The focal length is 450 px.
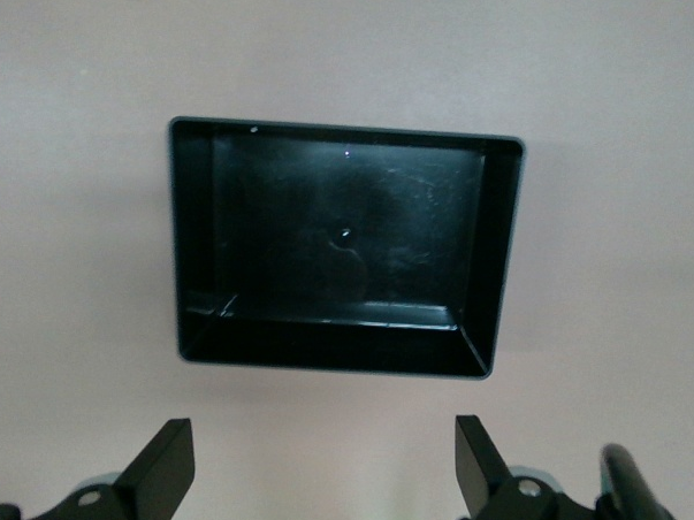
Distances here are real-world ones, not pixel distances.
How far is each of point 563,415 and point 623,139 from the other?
1.134 feet

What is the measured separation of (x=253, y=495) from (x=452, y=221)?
46.0cm

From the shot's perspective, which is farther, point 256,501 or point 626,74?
point 256,501

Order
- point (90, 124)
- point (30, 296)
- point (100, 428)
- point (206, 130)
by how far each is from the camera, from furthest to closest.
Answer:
point (100, 428) → point (30, 296) → point (90, 124) → point (206, 130)

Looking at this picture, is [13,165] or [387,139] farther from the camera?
[13,165]

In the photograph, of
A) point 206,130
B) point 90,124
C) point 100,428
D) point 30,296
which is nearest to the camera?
point 206,130

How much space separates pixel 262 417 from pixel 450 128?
0.426 m

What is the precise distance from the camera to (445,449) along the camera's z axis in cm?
58.5

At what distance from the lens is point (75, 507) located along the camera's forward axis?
10.0 cm

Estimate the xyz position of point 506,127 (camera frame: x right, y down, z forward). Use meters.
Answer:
(0.174, -0.145, 0.482)

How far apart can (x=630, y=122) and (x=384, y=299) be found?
333 millimetres

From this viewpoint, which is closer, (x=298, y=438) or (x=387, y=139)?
(x=387, y=139)

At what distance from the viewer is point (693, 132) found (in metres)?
0.475

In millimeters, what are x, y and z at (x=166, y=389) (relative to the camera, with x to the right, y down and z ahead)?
(-234, 168, 577)

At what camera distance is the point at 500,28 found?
0.457 m

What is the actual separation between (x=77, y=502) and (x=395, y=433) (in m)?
0.524

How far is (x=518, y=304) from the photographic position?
1.744 feet

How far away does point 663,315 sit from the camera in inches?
20.80

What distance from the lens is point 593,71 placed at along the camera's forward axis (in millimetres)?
464

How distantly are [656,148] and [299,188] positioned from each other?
0.397 meters

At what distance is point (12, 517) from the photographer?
0.098 metres

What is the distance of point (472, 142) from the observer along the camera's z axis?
1.416 feet

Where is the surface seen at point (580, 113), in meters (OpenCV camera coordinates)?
(0.253, -0.159, 0.475)
